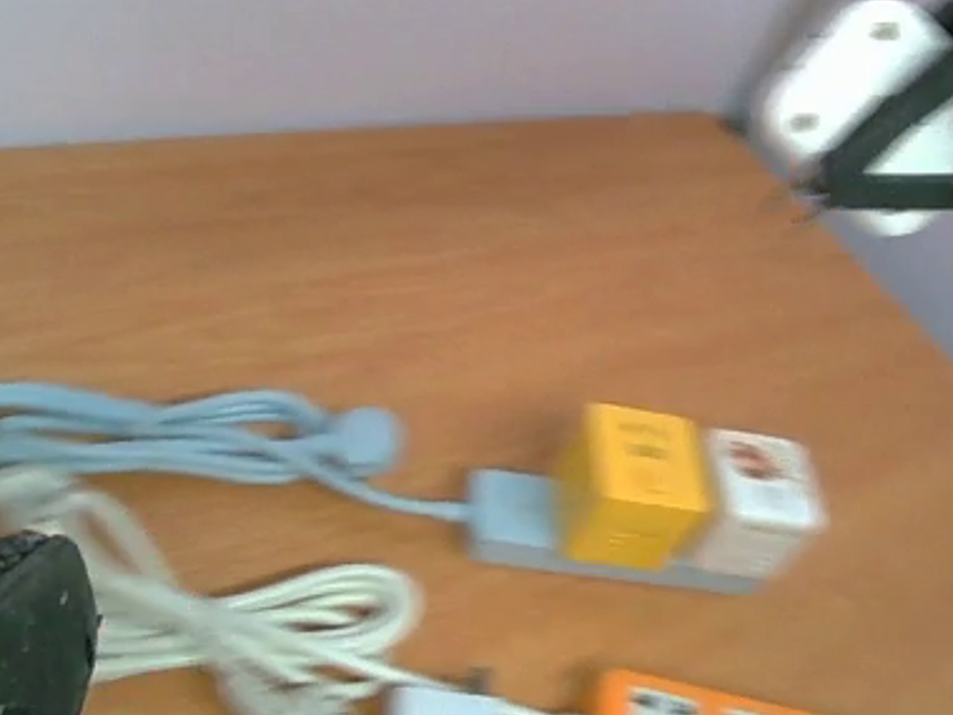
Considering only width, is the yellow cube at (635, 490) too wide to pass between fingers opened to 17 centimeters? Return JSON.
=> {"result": false}
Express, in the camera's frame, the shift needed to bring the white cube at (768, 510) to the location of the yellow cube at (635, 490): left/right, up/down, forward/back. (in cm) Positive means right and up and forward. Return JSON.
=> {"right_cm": -6.9, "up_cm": 1.6, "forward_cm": -2.1}
